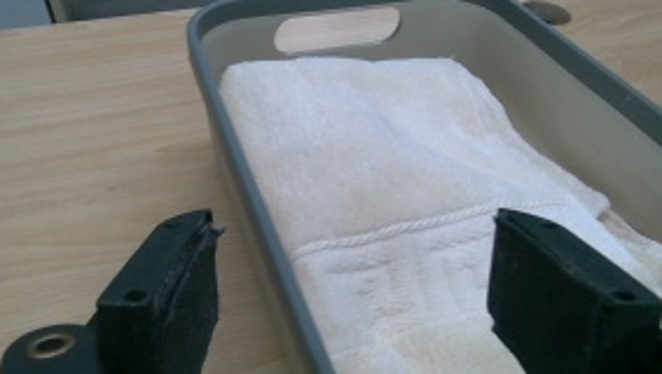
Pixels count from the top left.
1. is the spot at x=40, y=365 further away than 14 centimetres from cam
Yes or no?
No.
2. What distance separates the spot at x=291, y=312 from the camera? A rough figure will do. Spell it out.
Fifteen centimetres.
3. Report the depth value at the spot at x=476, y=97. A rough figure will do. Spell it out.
Thirty centimetres.
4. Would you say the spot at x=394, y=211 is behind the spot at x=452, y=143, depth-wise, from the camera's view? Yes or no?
No.
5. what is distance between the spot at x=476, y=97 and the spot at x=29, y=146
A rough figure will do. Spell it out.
Twenty-seven centimetres.
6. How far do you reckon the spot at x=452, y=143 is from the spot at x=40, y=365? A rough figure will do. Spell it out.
Twenty-four centimetres.
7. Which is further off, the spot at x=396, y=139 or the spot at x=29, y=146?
The spot at x=29, y=146.
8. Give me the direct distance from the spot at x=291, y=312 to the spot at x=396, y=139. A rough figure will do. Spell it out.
Twelve centimetres.
